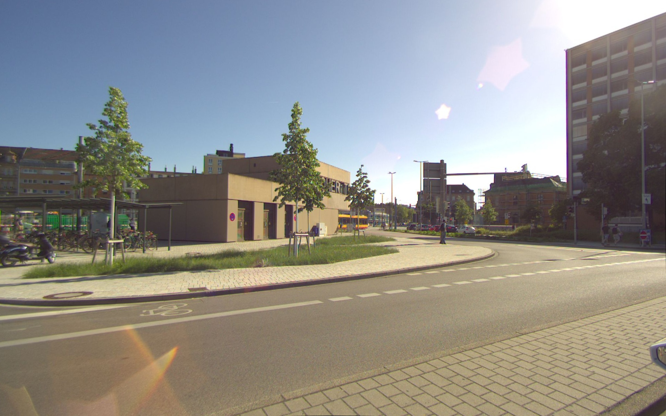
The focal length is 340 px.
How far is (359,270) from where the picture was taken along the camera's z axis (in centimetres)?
965

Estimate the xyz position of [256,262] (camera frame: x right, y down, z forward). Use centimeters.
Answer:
(-267, 170, 1160)

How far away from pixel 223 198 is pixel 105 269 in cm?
1315

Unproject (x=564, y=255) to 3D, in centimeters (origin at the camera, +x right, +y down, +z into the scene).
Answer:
(973, 183, 1451)

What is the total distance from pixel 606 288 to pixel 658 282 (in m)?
1.80

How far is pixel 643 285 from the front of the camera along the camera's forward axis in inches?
295

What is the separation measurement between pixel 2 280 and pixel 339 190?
112 feet

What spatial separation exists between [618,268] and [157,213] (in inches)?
1062

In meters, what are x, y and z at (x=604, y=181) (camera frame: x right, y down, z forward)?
(36.93, -3.84, 46.91)

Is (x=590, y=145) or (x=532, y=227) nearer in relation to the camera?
(x=590, y=145)

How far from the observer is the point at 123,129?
1200cm

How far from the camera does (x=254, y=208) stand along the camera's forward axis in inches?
1022

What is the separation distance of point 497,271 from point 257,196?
19.9 meters

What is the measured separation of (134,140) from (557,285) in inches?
515

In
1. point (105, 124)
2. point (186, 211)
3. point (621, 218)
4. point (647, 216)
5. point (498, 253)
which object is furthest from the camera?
point (621, 218)

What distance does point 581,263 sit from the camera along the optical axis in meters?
11.7

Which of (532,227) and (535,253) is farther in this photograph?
(532,227)

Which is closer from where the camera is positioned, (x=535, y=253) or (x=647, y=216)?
(x=535, y=253)

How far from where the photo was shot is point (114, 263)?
418 inches

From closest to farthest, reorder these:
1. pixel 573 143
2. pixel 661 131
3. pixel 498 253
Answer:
pixel 498 253 → pixel 661 131 → pixel 573 143

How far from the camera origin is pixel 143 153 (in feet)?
37.6

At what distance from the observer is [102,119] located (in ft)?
37.3

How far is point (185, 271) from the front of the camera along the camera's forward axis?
9898 millimetres
